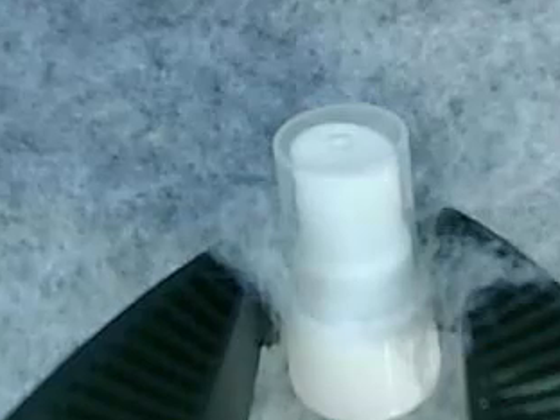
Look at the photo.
Q: What's the distance from my viewpoint to the point at column 385, row 176?
a: 7.1 cm
b: 14.2 cm
c: 20.1 cm
d: 10.0 cm
A: d
Q: What's the camera depth reading for the point at column 476, row 252?
a: 15.7 cm
b: 11.1 cm
A: b
Q: What's the range from the camera to the point at column 309, row 266?
a: 18.2 cm
b: 6.5 cm
c: 10.9 cm
d: 3.9 cm
A: c
Q: For this image, determine the depth of the point at column 131, row 42.
a: 10.6 cm
b: 5.0 cm
c: 2.3 cm
d: 22.7 cm
A: a
Q: How far off is the point at column 431, row 259 from whoever took this picture?
a: 11.3 cm
b: 17.3 cm
A: a
